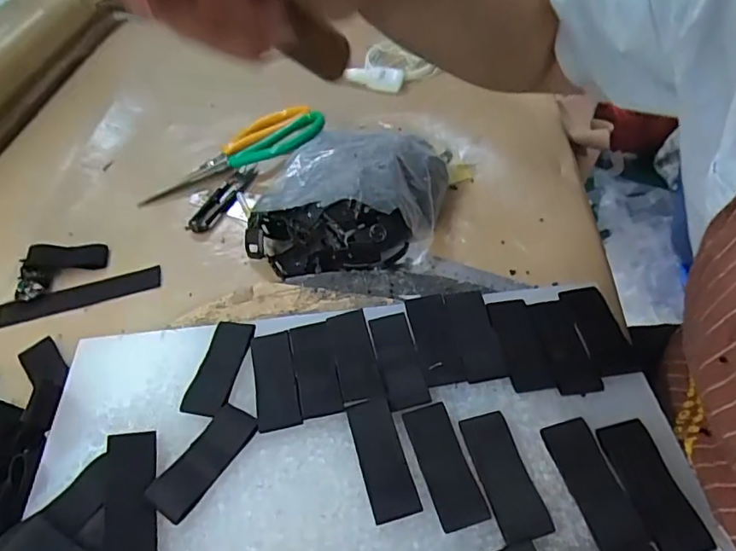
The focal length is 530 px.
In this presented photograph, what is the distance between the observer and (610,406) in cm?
30.0

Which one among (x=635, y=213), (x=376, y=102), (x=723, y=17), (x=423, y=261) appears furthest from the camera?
(x=635, y=213)

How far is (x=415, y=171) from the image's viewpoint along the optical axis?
0.456 m

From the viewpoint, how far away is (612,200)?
151.4 centimetres

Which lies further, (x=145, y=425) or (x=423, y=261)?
(x=423, y=261)

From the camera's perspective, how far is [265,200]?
1.480ft

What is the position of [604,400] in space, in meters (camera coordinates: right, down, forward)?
(0.135, 0.071, 0.303)

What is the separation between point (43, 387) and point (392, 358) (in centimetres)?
25.5

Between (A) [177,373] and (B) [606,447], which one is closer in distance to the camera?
(B) [606,447]

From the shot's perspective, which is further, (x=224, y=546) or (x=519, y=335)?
(x=519, y=335)

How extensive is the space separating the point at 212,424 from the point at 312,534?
0.087 m

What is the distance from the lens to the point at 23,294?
0.447 metres

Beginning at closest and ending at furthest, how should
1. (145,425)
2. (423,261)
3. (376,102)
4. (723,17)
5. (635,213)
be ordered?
(723,17)
(145,425)
(423,261)
(376,102)
(635,213)

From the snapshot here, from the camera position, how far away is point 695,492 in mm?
270

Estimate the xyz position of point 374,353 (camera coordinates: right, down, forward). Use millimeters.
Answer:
(4, 49, 333)

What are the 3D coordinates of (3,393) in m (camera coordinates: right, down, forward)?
(-0.250, 0.081, 0.365)

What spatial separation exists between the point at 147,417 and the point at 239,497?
0.082 meters

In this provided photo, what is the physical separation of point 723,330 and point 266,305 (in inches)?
11.25

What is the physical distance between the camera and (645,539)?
9.96 inches

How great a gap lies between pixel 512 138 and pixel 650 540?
38.7 cm

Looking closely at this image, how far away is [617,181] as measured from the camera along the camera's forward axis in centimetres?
156.3

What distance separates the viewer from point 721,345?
0.800 feet

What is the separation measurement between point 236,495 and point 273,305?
0.149 meters
